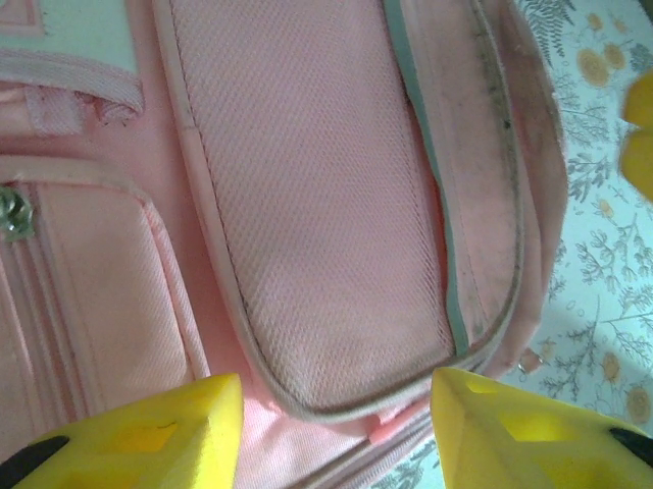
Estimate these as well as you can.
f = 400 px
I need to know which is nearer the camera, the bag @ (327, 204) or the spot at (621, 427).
The spot at (621, 427).
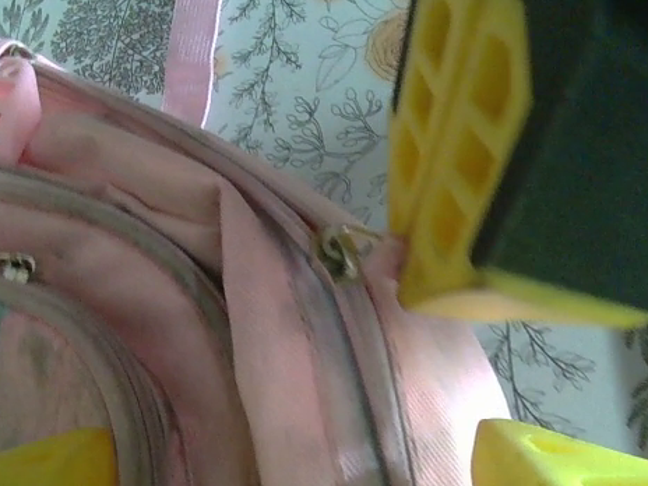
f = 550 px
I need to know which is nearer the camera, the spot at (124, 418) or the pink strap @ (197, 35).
The spot at (124, 418).
